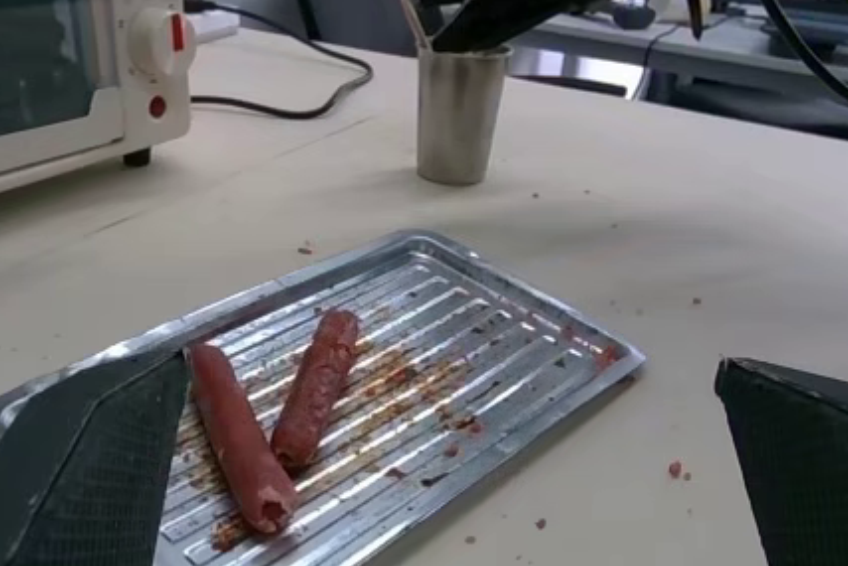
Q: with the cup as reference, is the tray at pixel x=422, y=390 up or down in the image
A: Down.
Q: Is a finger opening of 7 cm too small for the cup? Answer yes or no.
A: No.
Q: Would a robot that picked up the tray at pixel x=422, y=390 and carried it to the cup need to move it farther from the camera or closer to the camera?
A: Farther.
